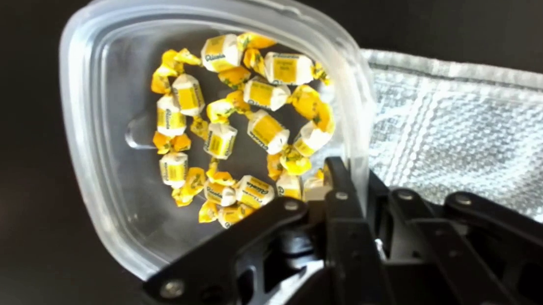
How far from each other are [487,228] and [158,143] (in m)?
0.179

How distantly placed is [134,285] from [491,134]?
0.976ft

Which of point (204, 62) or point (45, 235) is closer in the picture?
point (204, 62)

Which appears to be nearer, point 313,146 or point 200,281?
point 200,281

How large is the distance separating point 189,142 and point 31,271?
0.785ft

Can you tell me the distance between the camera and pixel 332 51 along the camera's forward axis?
15.0 cm

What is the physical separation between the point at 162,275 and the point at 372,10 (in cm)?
16.7

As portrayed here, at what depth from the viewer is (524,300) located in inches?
3.15

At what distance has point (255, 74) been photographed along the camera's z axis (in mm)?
200

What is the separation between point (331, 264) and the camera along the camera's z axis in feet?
0.288

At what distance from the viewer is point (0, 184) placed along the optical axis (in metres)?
0.308

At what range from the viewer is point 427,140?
0.681 feet

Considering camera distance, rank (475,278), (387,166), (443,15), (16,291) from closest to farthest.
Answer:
(475,278)
(443,15)
(387,166)
(16,291)

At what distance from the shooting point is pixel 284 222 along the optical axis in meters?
0.113

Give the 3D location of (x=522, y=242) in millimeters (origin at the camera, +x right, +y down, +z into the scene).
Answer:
(71, 25, 99)

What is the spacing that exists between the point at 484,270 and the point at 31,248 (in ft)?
1.212

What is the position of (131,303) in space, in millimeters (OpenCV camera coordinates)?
(-30, 33, 80)

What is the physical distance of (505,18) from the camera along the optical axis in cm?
17.7

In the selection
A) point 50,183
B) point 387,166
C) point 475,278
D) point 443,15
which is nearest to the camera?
point 475,278

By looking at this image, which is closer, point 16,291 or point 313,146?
point 313,146

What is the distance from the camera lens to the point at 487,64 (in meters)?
0.187

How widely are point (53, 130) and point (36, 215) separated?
0.090 meters

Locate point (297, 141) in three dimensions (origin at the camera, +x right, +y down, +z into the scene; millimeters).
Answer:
(15, -6, 204)
